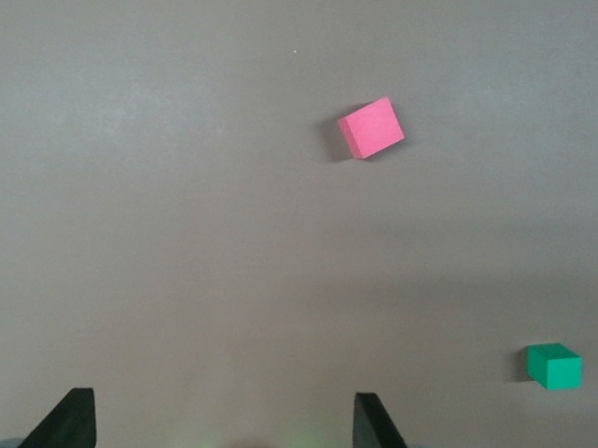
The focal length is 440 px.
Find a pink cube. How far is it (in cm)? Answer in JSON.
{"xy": [371, 129], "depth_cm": 57.3}
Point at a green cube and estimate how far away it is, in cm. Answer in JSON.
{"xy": [553, 365], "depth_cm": 64.6}
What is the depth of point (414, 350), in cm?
69.7
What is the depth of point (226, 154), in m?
0.640
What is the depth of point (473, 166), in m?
0.635
